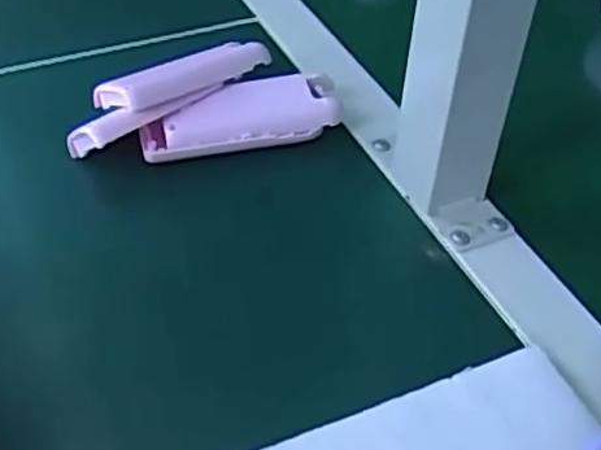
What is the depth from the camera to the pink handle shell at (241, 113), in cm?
47.3
